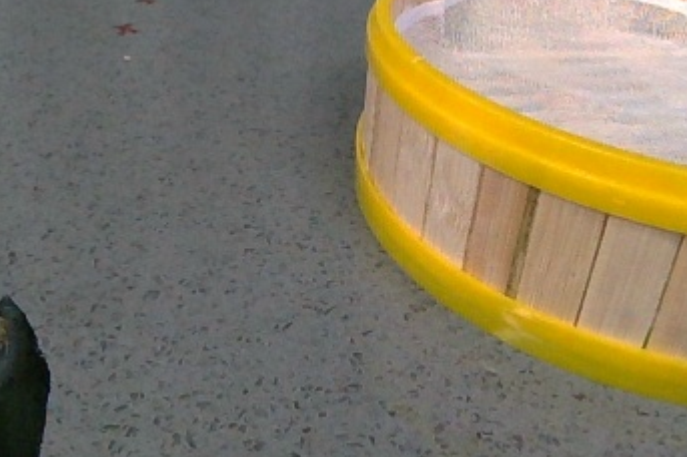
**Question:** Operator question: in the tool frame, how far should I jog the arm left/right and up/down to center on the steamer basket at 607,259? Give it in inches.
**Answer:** Move the gripper 2.7 inches right and 1.8 inches down.

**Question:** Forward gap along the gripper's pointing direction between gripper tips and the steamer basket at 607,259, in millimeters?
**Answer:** I'd say 89 millimeters.

